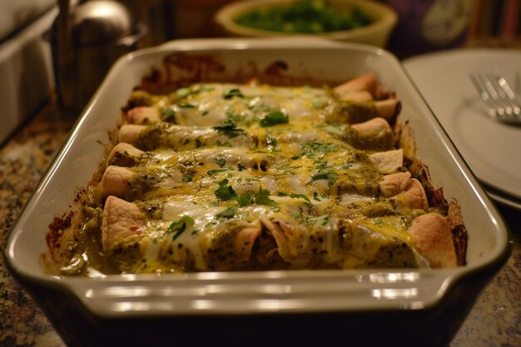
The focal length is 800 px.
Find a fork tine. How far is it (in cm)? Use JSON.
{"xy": [485, 95], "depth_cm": 60.9}
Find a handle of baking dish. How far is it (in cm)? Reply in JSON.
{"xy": [262, 294], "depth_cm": 33.4}
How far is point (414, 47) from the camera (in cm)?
73.8
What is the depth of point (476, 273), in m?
0.340
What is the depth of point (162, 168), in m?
0.449
